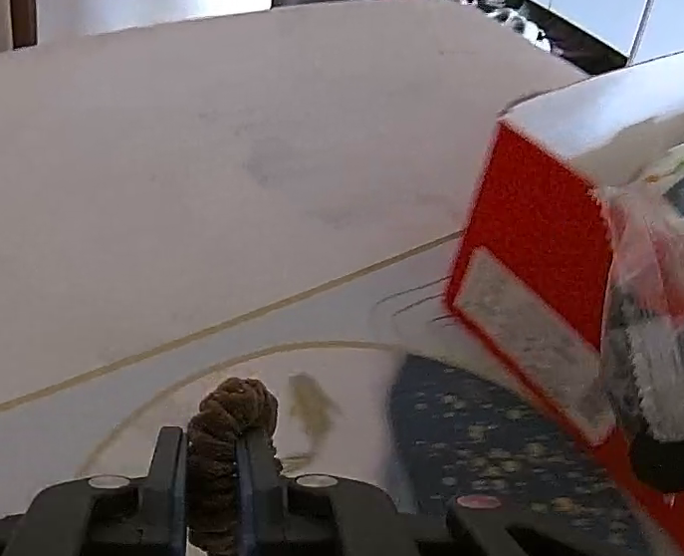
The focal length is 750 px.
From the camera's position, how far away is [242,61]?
51.8cm

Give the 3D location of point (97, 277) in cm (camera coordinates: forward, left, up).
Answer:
(34.2, 11.7, 0.0)

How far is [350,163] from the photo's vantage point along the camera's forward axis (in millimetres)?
436

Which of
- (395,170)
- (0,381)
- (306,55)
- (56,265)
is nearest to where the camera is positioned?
(0,381)

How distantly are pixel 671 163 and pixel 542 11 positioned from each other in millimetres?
2240

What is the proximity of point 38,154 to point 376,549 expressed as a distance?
390 millimetres

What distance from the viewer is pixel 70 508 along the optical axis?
3.34 inches

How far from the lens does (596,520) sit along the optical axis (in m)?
0.288

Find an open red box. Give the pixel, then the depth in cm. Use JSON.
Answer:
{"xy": [537, 240], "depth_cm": 30.4}

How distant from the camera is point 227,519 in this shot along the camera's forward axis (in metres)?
0.124

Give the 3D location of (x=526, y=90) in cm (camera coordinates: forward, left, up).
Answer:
(53.7, -14.3, 13.9)

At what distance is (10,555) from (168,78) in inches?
17.98

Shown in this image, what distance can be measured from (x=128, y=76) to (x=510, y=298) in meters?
0.312

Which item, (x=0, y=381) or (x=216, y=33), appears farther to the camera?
(x=216, y=33)

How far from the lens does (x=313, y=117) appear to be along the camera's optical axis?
0.469m

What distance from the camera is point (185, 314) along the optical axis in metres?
0.332

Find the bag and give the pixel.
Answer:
(670, 342)

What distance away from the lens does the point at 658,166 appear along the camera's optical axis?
40.9 centimetres

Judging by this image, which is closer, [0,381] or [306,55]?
[0,381]
